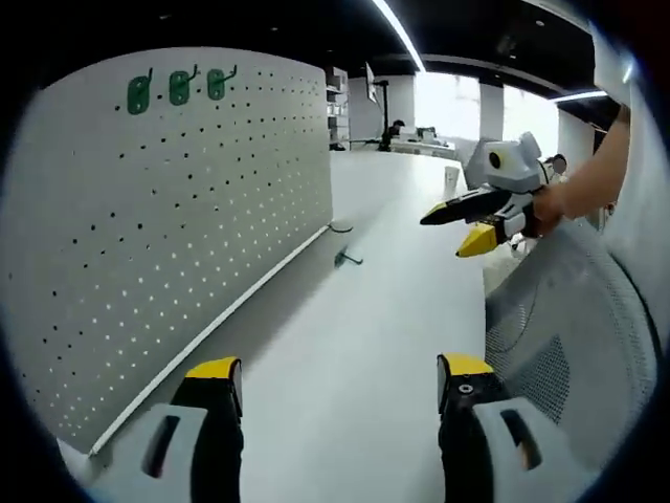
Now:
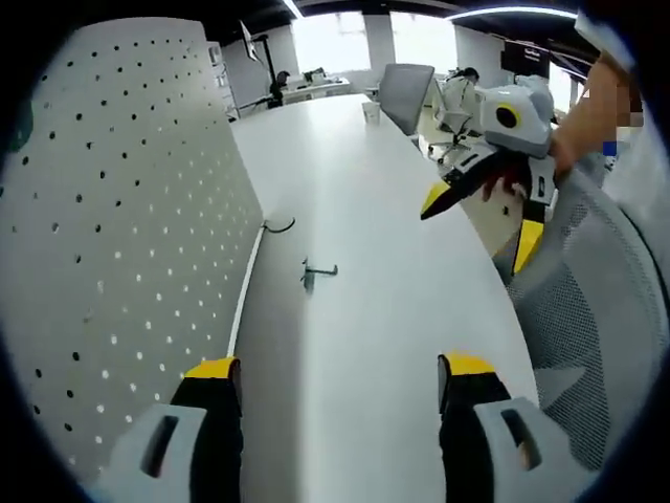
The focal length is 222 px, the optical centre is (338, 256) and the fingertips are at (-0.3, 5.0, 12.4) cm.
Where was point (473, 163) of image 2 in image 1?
[471, 196]
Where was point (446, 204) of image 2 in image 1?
[442, 219]
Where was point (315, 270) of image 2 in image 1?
[347, 256]
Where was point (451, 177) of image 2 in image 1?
[451, 201]
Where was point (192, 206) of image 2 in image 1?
[277, 188]
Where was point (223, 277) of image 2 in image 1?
[277, 240]
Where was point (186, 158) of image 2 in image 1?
[286, 157]
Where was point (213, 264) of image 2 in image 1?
[274, 228]
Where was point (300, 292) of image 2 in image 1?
[330, 267]
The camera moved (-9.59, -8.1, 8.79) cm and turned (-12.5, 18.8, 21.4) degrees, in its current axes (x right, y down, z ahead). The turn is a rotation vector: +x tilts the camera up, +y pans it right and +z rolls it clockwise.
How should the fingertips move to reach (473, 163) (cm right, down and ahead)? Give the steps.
In image 1: (471, 196)
Lens distortion: too large to triangulate
Depth by eye ≈ 18.8 cm
Right of the camera ≈ 14.3 cm
Down from the camera ≈ -9.7 cm
From the fingertips = (right, down, depth) − fingertips = (14.3, -9.7, 18.8) − (-0.3, 5.0, 12.4) = (14.6, -14.7, 6.4) cm
Would the fingertips close on that exact spot? no
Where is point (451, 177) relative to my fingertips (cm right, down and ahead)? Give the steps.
In image 1: (451, 201)
Lens distortion: large, but it has little effect on this depth
Without the rotation = (451, 201) rotated by (12.5, -18.8, -21.4) degrees = (342, 129)
Shift in x = 342 − 451 = -109 px
Pixels from centre = 342 − 338 = 4 px
Depth = (focal length × move right − pixels from centre × move ahead) ÷ shift = (222 × (-9.59) − 4 × 8.79) ÷ (-109) = (-2128.98 − 35.16) ÷ (-109) = -2164.14 ÷ (-109) = 19.9 cm
Right of the camera ≈ 11.8 cm
Down from the camera ≈ -8.2 cm
From the fingertips = (right, down, depth) − fingertips = (11.8, -8.2, 19.9) − (-0.3, 5.0, 12.4) = (12.1, -13.2, 7.5) cm
Would the fingertips close on that exact spot? no
